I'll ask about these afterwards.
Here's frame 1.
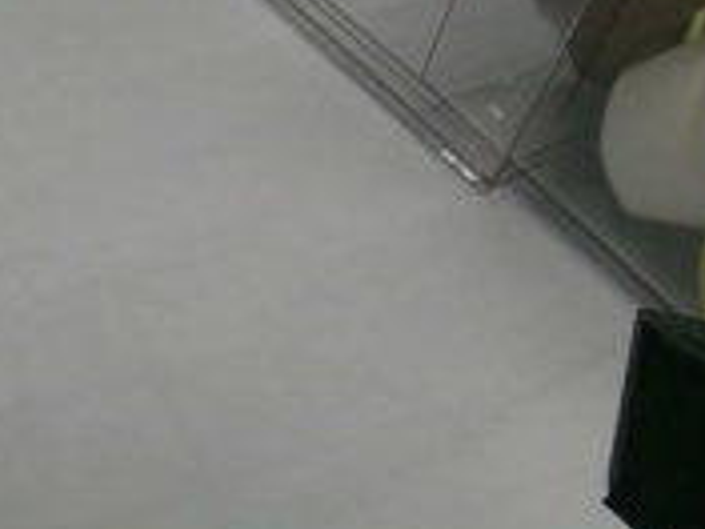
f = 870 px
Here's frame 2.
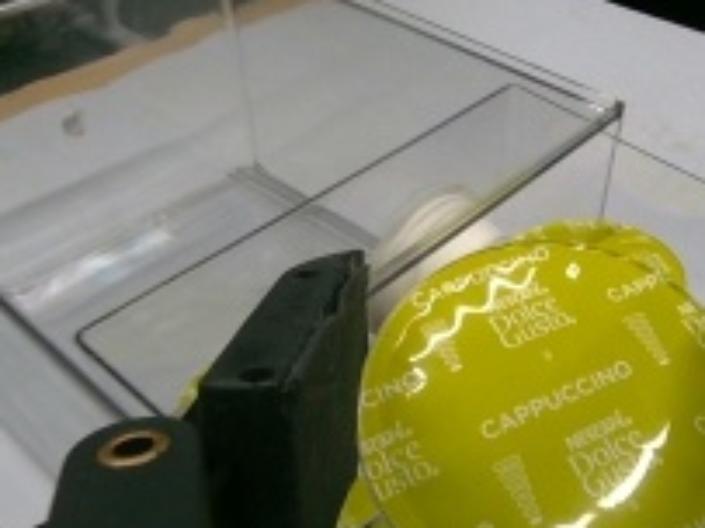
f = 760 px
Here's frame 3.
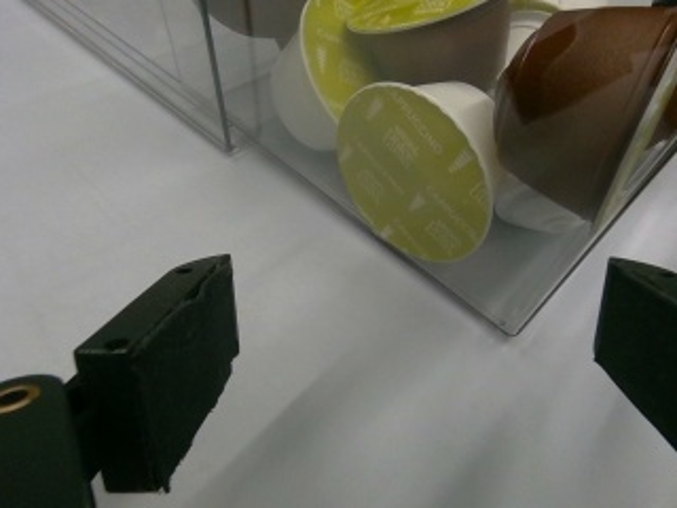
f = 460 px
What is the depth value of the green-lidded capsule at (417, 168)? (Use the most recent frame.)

0.121 meters

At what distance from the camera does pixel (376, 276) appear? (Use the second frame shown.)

0.163 meters

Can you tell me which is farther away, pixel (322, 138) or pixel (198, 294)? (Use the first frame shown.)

Pixel (322, 138)

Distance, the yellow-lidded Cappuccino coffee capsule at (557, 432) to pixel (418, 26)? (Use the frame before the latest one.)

0.199 meters

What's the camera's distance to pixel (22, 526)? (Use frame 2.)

0.251 meters

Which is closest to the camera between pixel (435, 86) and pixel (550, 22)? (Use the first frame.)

Pixel (550, 22)

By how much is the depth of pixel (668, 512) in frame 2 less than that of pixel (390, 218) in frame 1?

0.156 meters

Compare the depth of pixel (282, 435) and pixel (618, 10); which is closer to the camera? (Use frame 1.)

Pixel (282, 435)

